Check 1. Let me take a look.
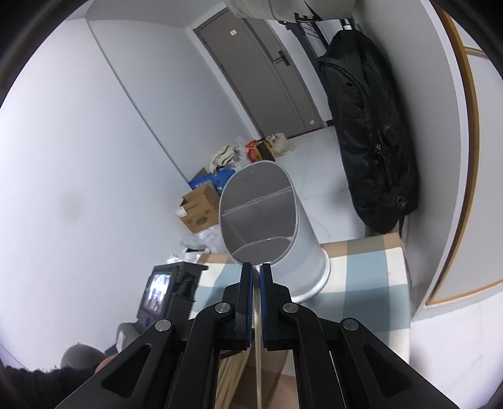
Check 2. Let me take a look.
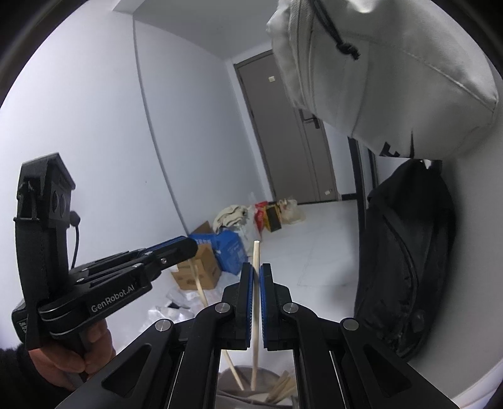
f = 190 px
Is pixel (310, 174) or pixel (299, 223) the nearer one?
pixel (299, 223)
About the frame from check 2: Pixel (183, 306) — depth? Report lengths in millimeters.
1050 mm
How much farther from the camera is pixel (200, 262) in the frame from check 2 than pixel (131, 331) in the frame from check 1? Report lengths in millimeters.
885 mm
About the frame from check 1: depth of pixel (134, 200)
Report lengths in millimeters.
995 mm
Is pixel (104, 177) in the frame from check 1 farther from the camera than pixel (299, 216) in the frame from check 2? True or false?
false
